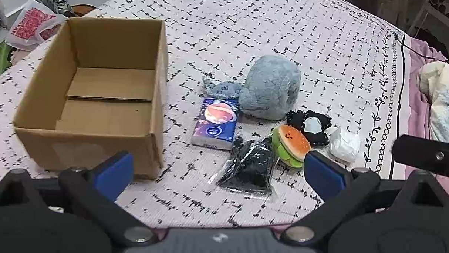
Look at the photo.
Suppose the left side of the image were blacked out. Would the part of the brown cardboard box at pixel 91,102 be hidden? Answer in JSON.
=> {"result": "yes"}
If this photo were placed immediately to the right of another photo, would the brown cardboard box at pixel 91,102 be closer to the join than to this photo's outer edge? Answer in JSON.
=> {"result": "yes"}
